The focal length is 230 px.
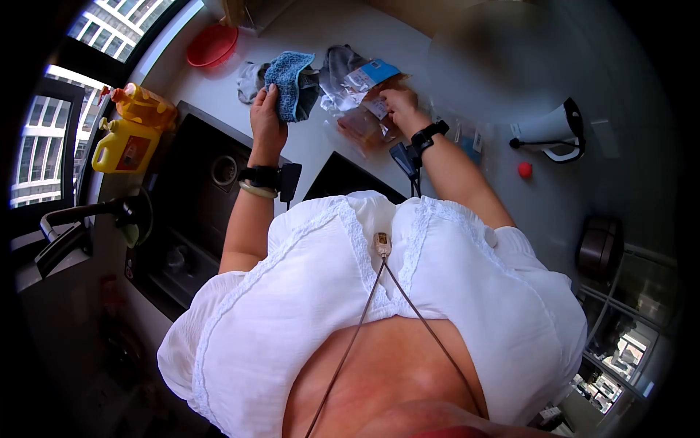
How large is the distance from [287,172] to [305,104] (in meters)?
0.131

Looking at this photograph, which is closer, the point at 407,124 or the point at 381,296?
the point at 381,296

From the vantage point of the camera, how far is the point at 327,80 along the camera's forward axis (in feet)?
1.551

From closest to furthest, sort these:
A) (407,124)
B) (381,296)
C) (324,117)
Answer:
(381,296)
(407,124)
(324,117)

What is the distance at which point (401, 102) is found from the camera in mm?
371

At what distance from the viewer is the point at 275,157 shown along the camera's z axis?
0.363 meters

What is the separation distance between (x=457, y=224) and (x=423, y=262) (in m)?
0.048

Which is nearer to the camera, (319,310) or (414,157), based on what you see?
(319,310)

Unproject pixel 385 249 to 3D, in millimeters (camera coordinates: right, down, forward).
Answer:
(33, 22, 217)

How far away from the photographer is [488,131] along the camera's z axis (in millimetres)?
519

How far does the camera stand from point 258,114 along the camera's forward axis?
12.54 inches

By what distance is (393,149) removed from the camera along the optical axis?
1.289 feet

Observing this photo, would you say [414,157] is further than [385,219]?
Yes

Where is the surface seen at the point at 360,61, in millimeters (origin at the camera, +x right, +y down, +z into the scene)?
(22, -414, 451)

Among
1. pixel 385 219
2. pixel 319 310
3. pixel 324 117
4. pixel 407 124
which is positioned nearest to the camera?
pixel 319 310

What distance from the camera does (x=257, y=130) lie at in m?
0.327

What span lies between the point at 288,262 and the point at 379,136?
391 millimetres

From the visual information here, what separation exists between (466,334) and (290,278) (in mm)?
148

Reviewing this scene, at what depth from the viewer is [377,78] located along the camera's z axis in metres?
0.434

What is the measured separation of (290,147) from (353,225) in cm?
38.3

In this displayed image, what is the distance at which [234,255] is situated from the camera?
33.1 centimetres

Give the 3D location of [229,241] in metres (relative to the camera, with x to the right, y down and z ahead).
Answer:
(-0.204, 0.026, 0.336)

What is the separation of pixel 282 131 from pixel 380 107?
23.6cm
